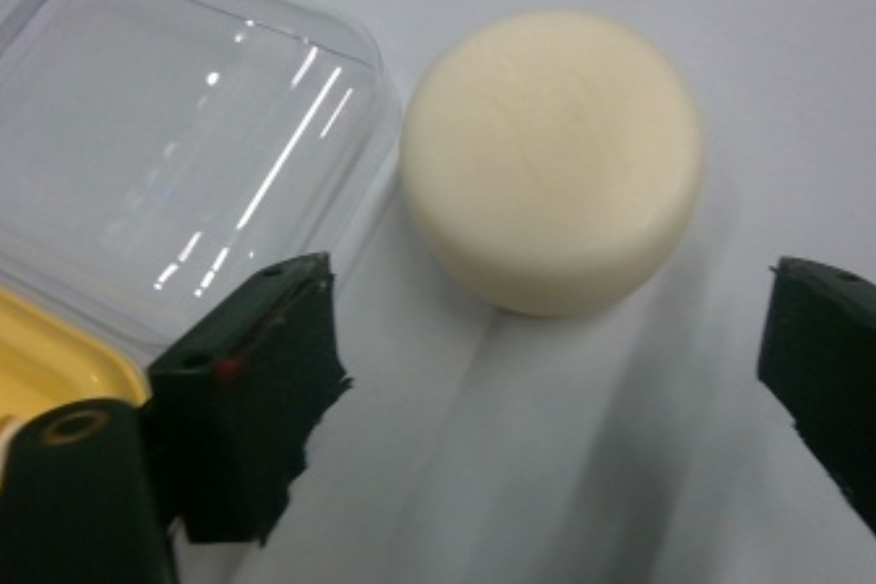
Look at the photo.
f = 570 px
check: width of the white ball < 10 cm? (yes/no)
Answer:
Yes
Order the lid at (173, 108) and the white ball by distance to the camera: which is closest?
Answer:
The white ball
